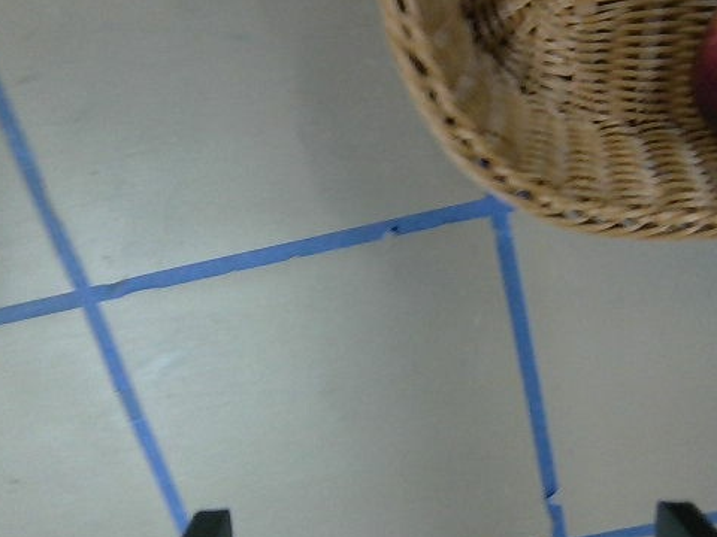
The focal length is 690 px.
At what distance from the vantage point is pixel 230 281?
39.5 centimetres

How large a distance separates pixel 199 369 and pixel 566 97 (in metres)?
0.256

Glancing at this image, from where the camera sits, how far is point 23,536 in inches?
18.26

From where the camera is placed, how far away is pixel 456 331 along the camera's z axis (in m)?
0.401

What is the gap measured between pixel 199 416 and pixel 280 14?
0.239m

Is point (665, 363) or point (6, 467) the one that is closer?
point (665, 363)

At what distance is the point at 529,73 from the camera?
335 mm

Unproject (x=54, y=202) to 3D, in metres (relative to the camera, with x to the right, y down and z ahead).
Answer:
(-0.164, -0.036, 0.382)

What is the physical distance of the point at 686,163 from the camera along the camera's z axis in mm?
324

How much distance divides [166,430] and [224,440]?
3.6 cm

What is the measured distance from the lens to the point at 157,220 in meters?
0.383

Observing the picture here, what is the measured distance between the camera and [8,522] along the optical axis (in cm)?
46.0

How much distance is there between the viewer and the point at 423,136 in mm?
362

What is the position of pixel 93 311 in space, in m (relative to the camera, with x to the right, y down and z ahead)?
(-0.152, 0.024, 0.404)

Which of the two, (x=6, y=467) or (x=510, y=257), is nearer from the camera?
(x=510, y=257)

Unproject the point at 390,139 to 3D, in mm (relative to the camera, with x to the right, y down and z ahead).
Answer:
(17, -68, 363)

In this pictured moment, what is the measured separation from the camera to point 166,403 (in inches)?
16.71

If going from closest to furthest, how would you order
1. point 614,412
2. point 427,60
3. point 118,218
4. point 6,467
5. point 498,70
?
point 427,60 → point 498,70 → point 118,218 → point 614,412 → point 6,467

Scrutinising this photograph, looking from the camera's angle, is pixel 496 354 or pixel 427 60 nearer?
pixel 427 60

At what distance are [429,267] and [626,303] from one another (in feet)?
0.380

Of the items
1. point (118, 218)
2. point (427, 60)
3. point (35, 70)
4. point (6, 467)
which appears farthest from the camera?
point (6, 467)

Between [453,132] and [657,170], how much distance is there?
10.4 cm
